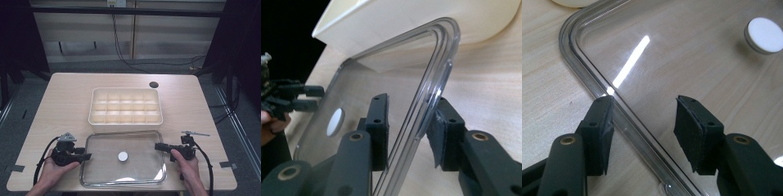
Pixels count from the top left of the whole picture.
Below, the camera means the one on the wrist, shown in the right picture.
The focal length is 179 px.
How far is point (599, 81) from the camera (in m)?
0.123
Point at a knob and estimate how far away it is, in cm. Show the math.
Pixel: (764, 34)
Opposite edges: (747, 24), (782, 48)
Size in the image = √((782 − 747)² + (48 − 24)²) = 42 px
Physical size ≈ 3.8 cm
Depth = focal length × physical size / size in the image = 179 × 3.8 / 42 = 16.2 cm
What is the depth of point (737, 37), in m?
0.182
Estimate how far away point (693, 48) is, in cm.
15.9
